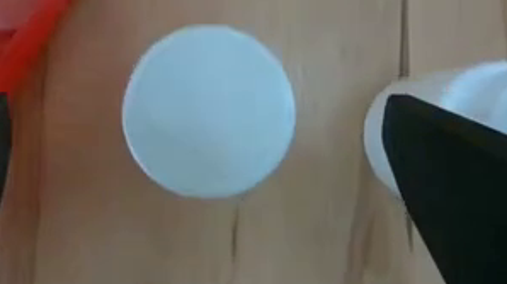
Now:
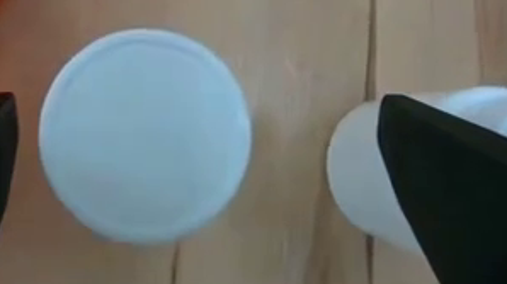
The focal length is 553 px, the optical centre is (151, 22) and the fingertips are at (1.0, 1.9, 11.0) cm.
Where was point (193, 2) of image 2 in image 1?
out of view
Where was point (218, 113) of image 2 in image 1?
[267, 94]
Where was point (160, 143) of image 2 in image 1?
[220, 119]
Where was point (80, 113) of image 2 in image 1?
[155, 99]
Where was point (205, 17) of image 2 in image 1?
[251, 11]
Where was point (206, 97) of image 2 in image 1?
[257, 82]
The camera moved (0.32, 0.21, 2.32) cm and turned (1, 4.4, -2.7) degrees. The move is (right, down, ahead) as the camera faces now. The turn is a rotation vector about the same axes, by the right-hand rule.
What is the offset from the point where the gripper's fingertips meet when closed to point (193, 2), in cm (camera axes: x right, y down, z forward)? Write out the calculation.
Same point in image 1: out of view, so can't triangulate
Estimated depth ≈ 16.8 cm
Right of the camera = (x − centre x) × depth ÷ focal length = (193 − 151) × 16.8 ÷ 553 = 1.3 cm
Down from the camera = (y − centre y) × depth ÷ focal length = (2 − 22) × 16.8 ÷ 553 = -0.6 cm
Offset = (right, down, depth) − fingertips = (1.3, -0.6, 16.8) − (1.0, 1.9, 11.0) = (0.3, -2.5, 5.8) cm
Between the fingers? no
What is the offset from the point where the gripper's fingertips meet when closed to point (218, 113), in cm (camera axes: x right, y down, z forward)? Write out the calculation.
Same point in image 1: (267, 94)
Lens distortion: small
Without the rotation = (267, 94) rotated by (-1, -4.4, 2.7) degrees = (220, 107)
Disparity in y = 107 − 113 = -6 px, too small to triangulate
Estimated depth ≈ 9.2 cm
Right of the camera = (x − centre x) × depth ÷ focal length = (218 − 151) × 9.2 ÷ 553 = 1.1 cm
Down from the camera = (y − centre y) × depth ÷ focal length = (113 − 22) × 9.2 ÷ 553 = 1.5 cm
Offset = (right, down, depth) − fingertips = (1.1, 1.5, 9.2) − (1.0, 1.9, 11.0) = (0.1, -0.4, -1.8) cm
Between the fingers? yes
